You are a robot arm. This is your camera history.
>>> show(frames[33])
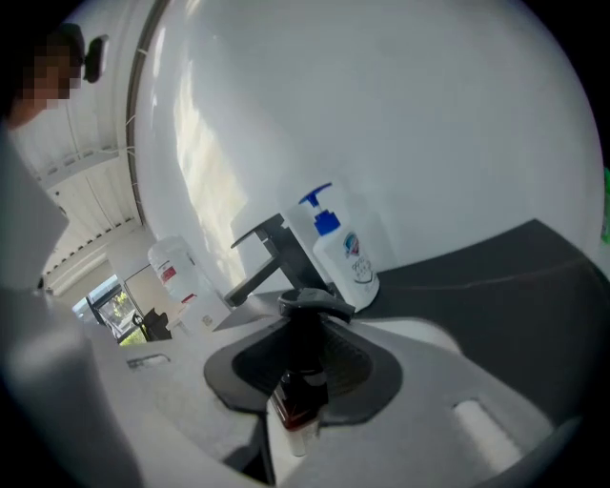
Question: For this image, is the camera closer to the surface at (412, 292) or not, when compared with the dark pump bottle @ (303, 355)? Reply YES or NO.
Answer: NO

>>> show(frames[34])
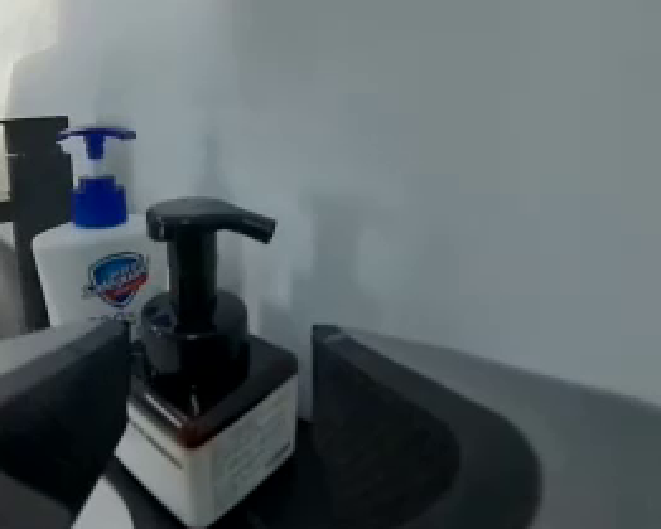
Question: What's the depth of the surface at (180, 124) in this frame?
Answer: 221 mm

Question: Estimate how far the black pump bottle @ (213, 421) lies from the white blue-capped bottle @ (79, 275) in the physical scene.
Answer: 102 mm

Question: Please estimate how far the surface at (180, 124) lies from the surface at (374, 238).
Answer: 142 mm

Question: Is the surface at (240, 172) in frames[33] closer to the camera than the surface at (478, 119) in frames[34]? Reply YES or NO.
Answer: NO

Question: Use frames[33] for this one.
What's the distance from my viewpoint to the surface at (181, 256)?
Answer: 784 mm

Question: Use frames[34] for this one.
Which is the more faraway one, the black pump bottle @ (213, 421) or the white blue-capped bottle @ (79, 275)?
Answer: The white blue-capped bottle

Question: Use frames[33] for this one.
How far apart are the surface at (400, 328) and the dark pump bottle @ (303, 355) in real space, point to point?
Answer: 120 mm

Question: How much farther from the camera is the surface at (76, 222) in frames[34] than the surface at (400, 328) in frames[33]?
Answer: 37 mm

